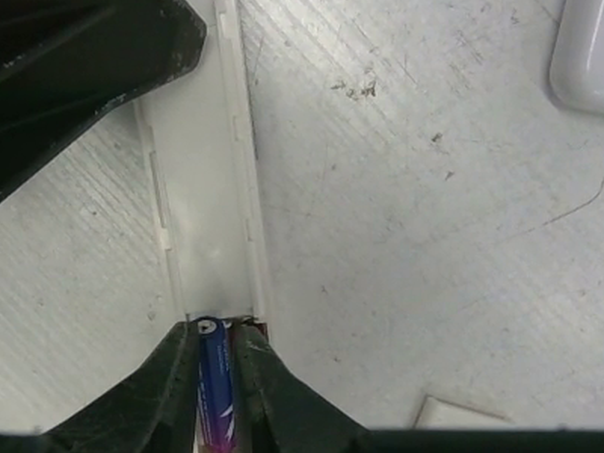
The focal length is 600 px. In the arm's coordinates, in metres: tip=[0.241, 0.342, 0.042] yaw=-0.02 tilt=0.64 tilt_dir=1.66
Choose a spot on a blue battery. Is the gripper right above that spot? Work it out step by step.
Blue battery: pixel (215, 396)
Where the gripper would land: (213, 338)
Gap right in the picture ≈ 0.000 m
Gap up in the picture ≈ -0.014 m
Picture right, in the arm's axes = (cos(yaw), sin(yaw)) = (cos(-0.02), sin(-0.02)) = (1.000, -0.020)
Picture up, in the arm's axes = (-sin(yaw), cos(yaw)) = (0.020, 1.000)
Move = gap right × picture right + gap up × picture up = 0.000 × (1.000, -0.020) + (-0.014) × (0.020, 1.000) = (0.000, -0.014) m
Target = tip + move = (0.241, 0.342) + (0.000, -0.014) = (0.241, 0.328) m
Length of the move = √(0.000² + (-0.014)²) = 0.014 m
Lined up (within 0.02 m)? 0.014 < 0.02, so yes
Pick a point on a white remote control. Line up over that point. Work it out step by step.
White remote control: pixel (206, 159)
Where the gripper would land: (213, 338)
Gap right in the picture ≈ -0.004 m
Gap up in the picture ≈ 0.044 m
Picture right, in the arm's axes = (cos(yaw), sin(yaw)) = (cos(-0.02), sin(-0.02)) = (1.000, -0.020)
Picture up, in the arm's axes = (-sin(yaw), cos(yaw)) = (0.020, 1.000)
Move = gap right × picture right + gap up × picture up = -0.004 × (1.000, -0.020) + 0.044 × (0.020, 1.000) = (-0.003, 0.044) m
Target = tip + move = (0.241, 0.342) + (-0.003, 0.044) = (0.238, 0.386) m
Length of the move = √((-0.003)² + 0.044²) = 0.044 m
Lined up before the move (within 0.02 m)? 0.044 ≥ 0.02, so no
